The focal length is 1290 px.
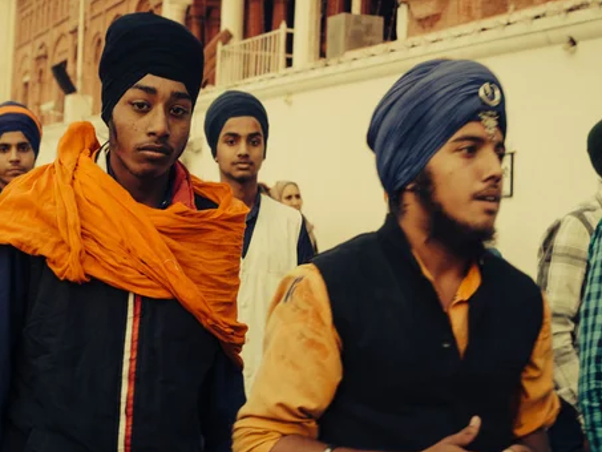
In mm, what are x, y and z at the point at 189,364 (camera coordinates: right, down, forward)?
(-292, 363, 3363)

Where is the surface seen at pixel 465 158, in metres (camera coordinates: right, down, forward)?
(0.33, -0.13, 2.55)

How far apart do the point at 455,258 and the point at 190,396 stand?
103 centimetres

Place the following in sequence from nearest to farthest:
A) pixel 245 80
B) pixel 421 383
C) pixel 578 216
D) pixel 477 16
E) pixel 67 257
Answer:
pixel 421 383
pixel 67 257
pixel 578 216
pixel 477 16
pixel 245 80

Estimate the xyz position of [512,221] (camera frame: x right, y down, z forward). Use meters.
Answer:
(1.92, -0.04, 11.70)

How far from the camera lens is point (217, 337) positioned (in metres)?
3.48

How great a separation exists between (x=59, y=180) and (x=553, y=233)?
7.18ft

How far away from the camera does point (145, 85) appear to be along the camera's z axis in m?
3.51

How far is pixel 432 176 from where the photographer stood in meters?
2.54

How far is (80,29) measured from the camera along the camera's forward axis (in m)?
31.1

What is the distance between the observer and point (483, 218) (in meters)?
2.54

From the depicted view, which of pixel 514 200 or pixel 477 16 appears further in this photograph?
pixel 477 16

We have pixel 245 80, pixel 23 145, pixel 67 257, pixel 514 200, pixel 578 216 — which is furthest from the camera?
pixel 245 80

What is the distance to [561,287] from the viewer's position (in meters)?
4.71

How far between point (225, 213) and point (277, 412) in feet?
4.15

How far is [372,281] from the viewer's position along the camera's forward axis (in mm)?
2494

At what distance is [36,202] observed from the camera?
11.0 feet

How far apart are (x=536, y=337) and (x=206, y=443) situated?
4.34 ft

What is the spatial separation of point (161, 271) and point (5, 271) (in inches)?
15.6

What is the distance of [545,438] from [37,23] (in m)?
44.9

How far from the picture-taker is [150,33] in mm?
3517

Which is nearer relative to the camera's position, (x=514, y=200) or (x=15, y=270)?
(x=15, y=270)
